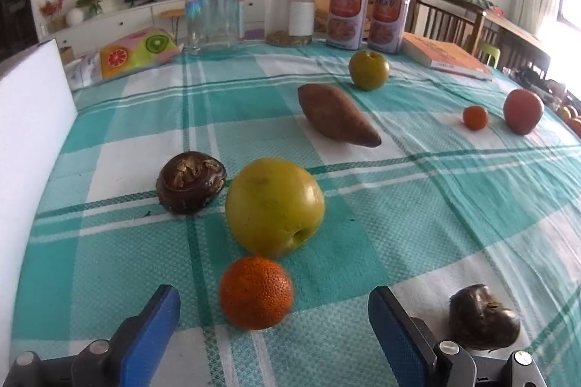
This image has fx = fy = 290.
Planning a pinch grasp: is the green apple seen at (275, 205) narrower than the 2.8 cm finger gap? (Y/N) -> N
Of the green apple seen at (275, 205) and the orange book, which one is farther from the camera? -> The orange book
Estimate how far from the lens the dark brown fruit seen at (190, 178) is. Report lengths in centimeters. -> About 16 cm
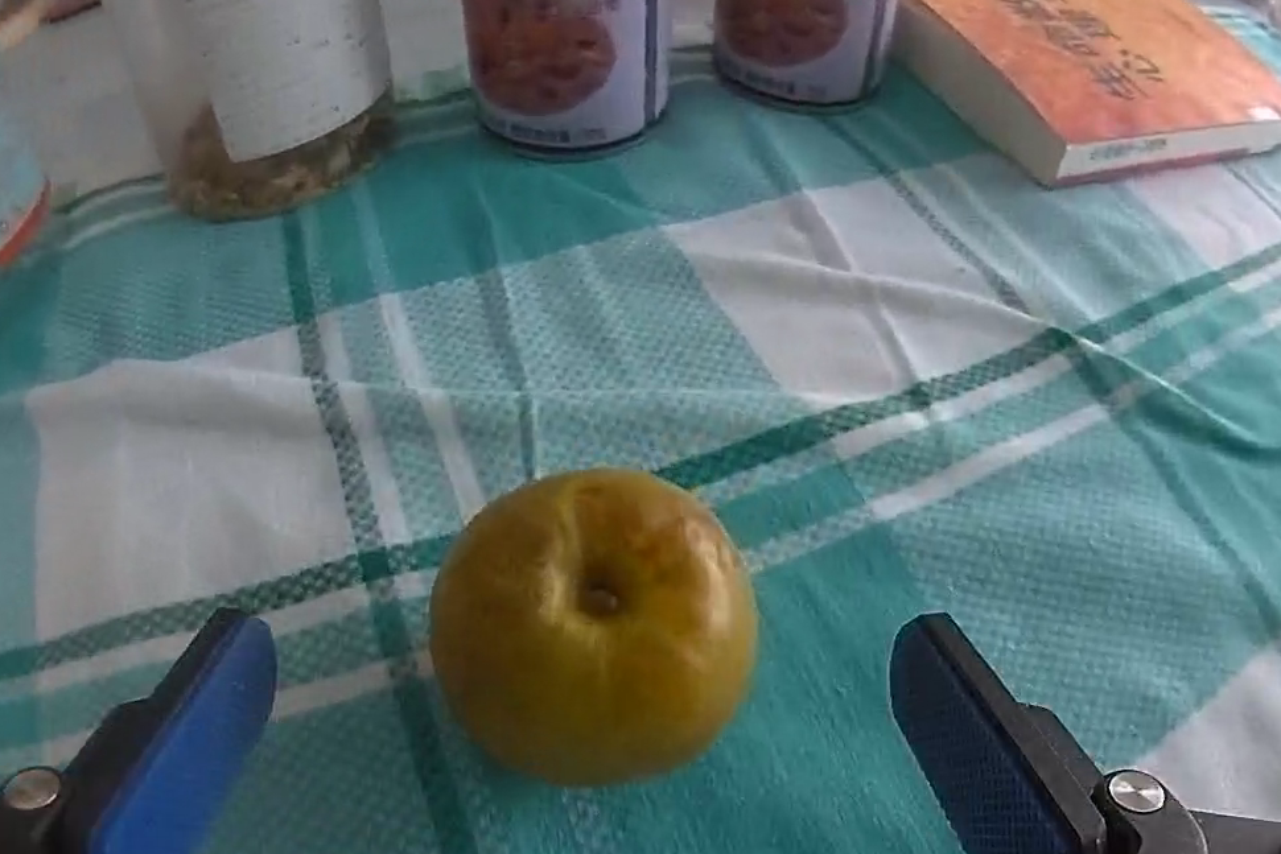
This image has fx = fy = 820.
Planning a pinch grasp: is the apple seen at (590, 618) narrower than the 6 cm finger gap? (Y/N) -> Y
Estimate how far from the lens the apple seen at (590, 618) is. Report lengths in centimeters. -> About 10 cm
